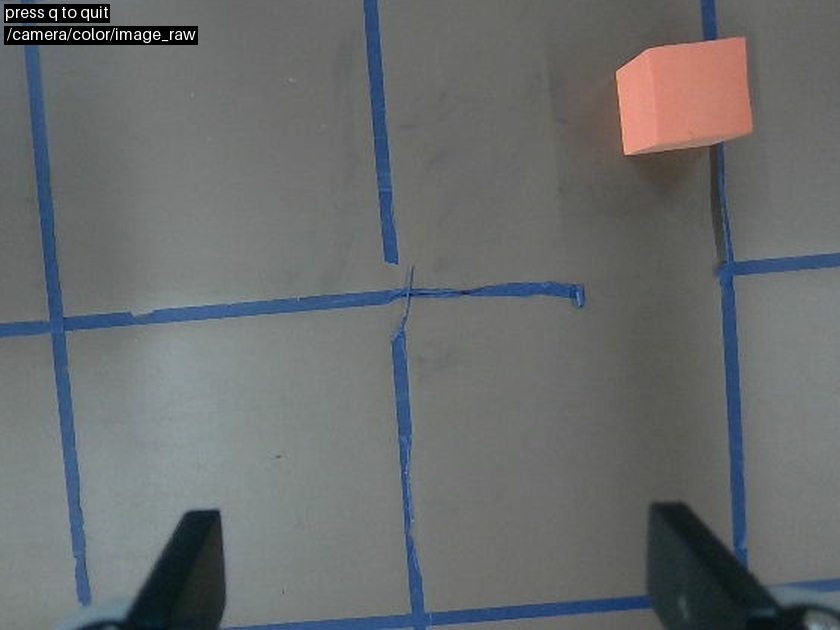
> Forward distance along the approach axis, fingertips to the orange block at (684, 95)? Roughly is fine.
About 290 mm along the axis.
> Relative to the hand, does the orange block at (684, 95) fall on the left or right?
Right for the orange block at (684, 95).
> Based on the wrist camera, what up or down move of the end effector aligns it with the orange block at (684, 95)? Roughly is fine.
It's 138 mm up.
